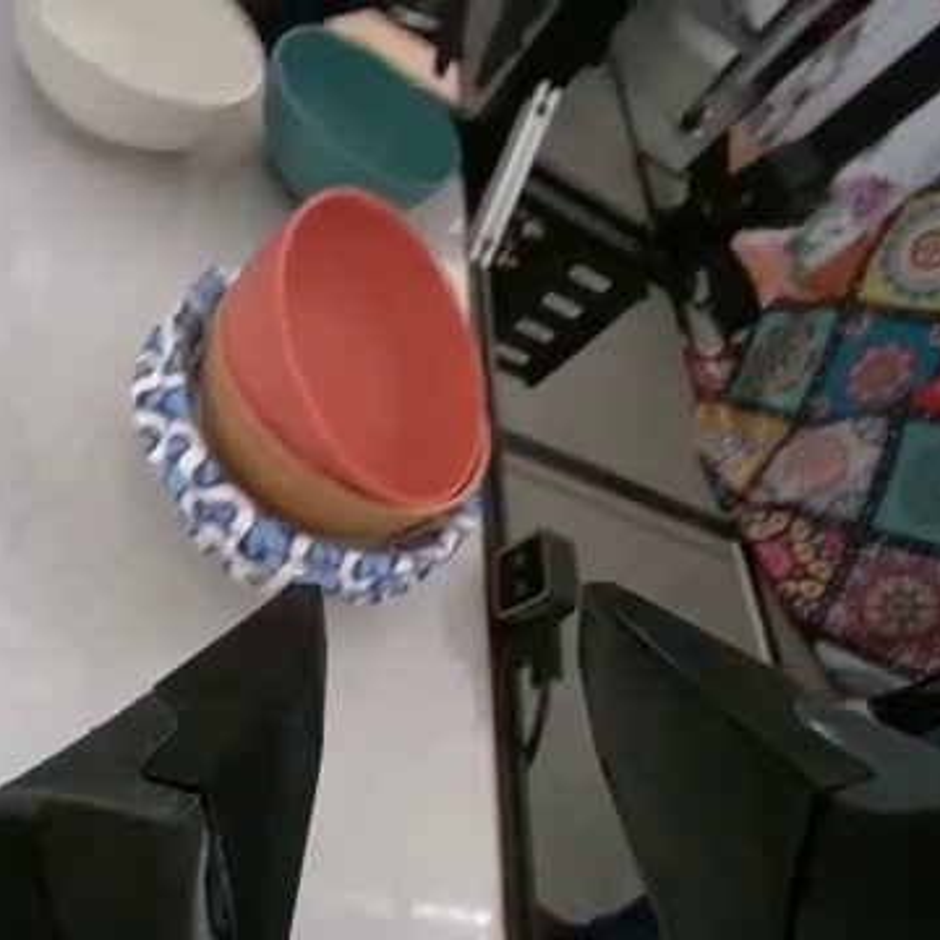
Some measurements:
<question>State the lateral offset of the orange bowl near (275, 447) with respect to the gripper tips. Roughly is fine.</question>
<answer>Left: 5 cm.</answer>
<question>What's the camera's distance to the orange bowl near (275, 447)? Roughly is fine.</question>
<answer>36 cm.</answer>
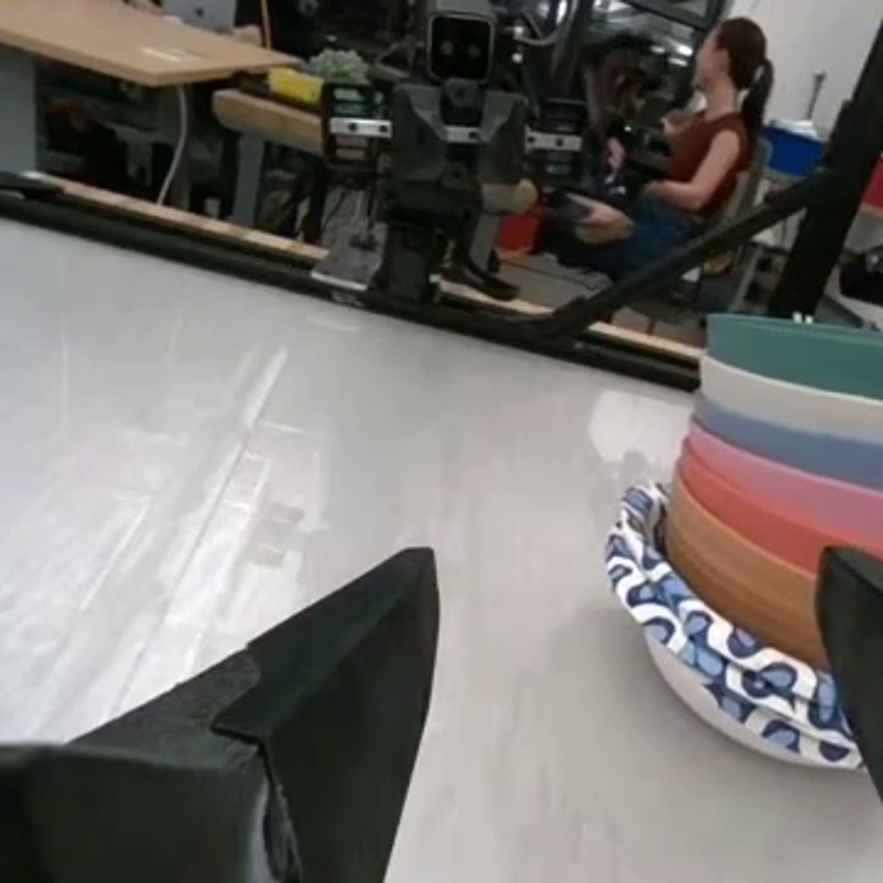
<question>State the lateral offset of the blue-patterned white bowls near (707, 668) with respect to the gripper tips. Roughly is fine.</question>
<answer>Right: 5 cm.</answer>
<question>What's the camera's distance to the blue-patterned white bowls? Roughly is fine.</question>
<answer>31 cm.</answer>
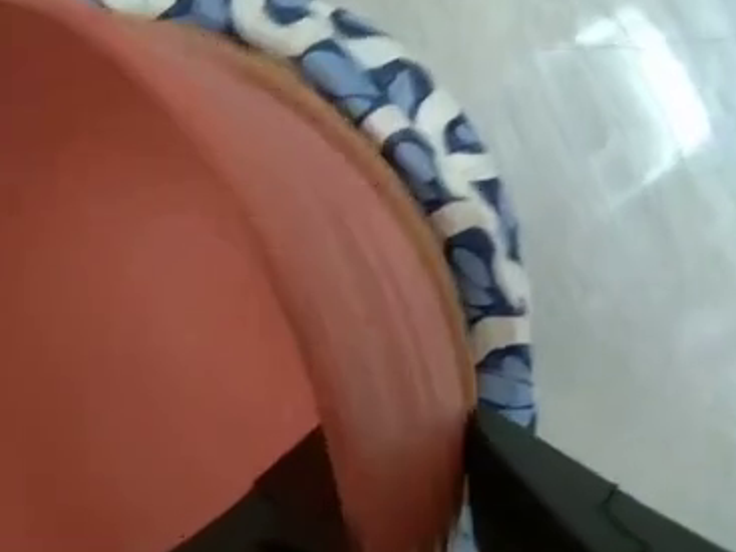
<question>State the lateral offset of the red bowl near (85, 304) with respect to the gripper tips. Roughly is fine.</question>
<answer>Left: 8 cm.</answer>
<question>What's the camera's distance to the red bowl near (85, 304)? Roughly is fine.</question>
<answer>16 cm.</answer>
